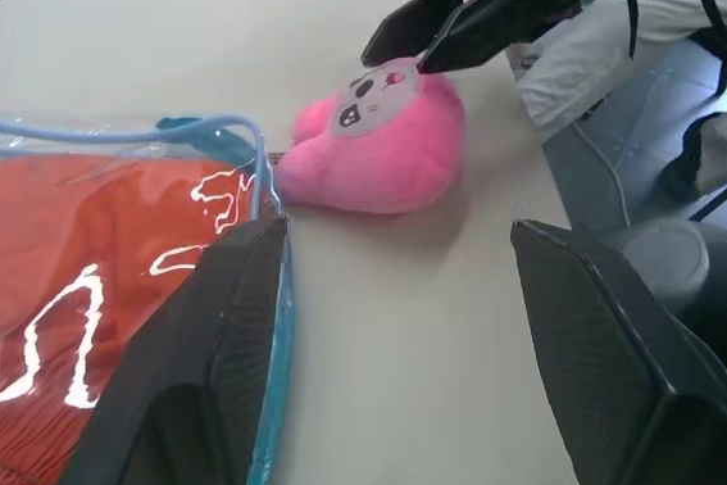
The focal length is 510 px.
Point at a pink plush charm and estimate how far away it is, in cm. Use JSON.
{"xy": [376, 149], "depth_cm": 23.4}
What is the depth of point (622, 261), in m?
0.075
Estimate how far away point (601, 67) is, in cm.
85.3
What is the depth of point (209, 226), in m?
0.219
